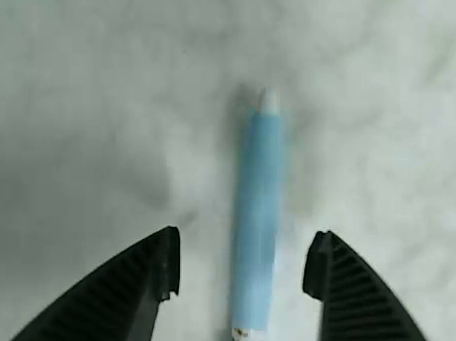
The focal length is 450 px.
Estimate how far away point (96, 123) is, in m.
0.153
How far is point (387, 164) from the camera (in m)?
0.156
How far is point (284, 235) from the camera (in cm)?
16.5
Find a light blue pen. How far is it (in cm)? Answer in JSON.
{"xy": [257, 234], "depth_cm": 15.6}
